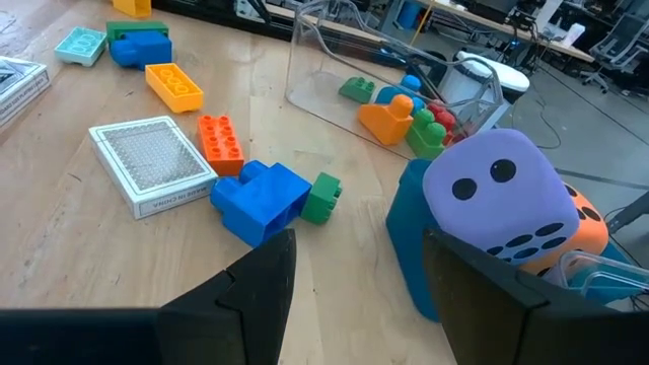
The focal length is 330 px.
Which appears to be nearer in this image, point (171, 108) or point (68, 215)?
point (68, 215)

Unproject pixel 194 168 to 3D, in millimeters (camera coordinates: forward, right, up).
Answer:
(267, -108, 13)

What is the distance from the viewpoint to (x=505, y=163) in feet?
0.711

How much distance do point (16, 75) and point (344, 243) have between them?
0.317 m

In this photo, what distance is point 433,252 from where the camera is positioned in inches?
3.69

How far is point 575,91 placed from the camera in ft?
15.279

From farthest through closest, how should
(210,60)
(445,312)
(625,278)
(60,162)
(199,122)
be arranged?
(210,60) > (199,122) > (60,162) > (625,278) > (445,312)

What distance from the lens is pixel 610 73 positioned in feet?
15.345

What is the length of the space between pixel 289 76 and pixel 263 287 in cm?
37.3

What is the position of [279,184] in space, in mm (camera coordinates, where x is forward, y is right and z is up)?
(266, -38, 0)

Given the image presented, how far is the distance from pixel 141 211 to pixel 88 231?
1.35 inches

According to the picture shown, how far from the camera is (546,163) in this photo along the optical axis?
0.691 feet

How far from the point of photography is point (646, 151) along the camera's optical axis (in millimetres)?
3614

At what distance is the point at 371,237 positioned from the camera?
0.977ft

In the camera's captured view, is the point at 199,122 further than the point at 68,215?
Yes

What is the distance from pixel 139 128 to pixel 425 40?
4.372 metres

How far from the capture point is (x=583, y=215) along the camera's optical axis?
0.275m

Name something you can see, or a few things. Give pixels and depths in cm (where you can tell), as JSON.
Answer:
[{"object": "purple die", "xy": [499, 195], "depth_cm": 20.7}, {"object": "blue box", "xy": [412, 243], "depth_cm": 25.8}, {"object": "orange die", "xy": [586, 225]}, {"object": "orange brick", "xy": [220, 144], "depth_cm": 29.8}, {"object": "green brick", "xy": [323, 198], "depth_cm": 27.0}]
